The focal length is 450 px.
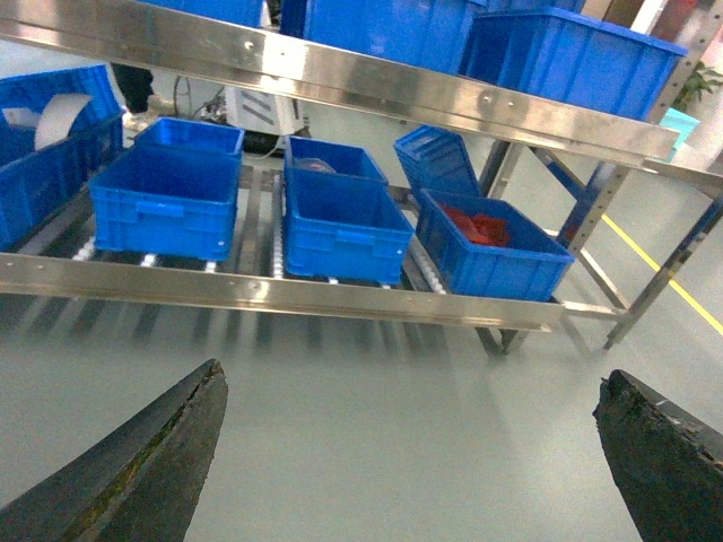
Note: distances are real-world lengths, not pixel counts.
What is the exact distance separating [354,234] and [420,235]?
482mm

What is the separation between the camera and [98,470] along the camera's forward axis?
2.66 inches

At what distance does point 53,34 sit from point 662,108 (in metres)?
1.352

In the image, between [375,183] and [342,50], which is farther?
[375,183]

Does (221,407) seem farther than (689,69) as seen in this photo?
No

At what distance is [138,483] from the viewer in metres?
0.069

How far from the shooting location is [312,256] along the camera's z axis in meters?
1.185

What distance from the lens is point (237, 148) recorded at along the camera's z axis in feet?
5.209

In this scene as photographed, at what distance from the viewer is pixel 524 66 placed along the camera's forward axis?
930 mm

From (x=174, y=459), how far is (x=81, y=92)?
69.10 inches

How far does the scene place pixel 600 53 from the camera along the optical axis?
922mm

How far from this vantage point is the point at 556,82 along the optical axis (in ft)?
3.092

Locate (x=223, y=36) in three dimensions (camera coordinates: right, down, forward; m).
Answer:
(-0.251, -0.419, 0.764)

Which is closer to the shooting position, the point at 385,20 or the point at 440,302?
the point at 385,20

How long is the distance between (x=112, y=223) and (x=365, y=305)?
654 millimetres

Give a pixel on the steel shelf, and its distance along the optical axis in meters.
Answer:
[284, 294], 1.130 meters

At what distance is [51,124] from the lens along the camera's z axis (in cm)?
127.0

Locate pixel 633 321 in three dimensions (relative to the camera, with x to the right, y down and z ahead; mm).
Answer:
(1074, 164, 1828)
